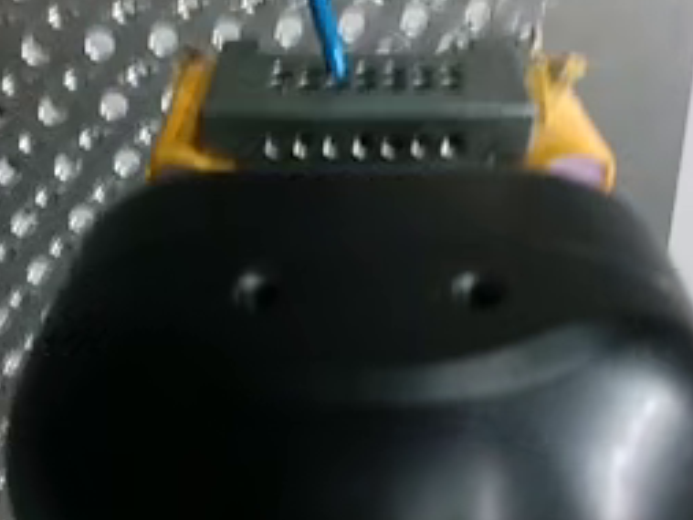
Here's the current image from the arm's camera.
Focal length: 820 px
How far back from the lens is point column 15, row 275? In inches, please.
Depth: 11.1 in.
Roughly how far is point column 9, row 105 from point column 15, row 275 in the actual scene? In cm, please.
I get 6.0 cm.
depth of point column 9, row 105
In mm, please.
259 mm, roughly.
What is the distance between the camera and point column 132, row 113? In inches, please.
It's about 10.3 in away.
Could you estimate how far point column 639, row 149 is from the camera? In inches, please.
Point column 639, row 149 sits about 11.0 in away.
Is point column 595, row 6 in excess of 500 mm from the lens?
Nope
